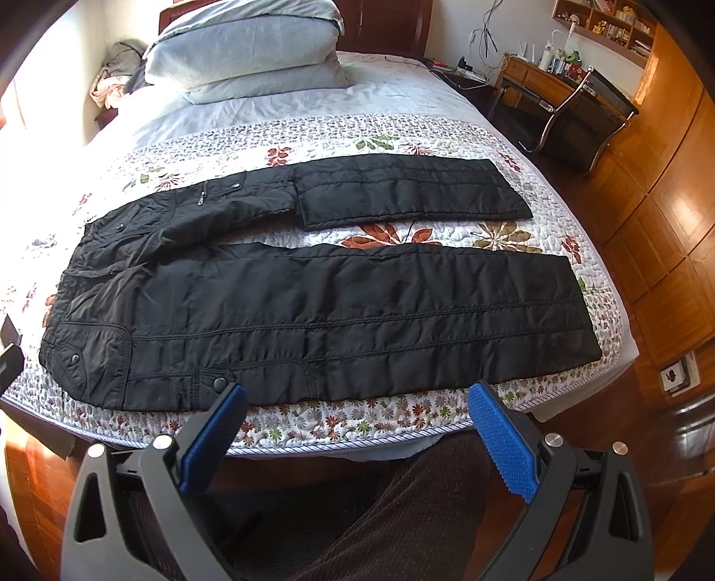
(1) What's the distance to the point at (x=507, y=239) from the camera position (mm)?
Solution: 440 mm
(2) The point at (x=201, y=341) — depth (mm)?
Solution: 301 mm
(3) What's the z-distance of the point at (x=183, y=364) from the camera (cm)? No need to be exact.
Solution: 28 cm
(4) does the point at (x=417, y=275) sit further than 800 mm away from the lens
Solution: no
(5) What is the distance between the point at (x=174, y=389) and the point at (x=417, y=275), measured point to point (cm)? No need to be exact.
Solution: 35 cm
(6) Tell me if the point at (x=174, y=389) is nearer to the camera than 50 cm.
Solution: yes
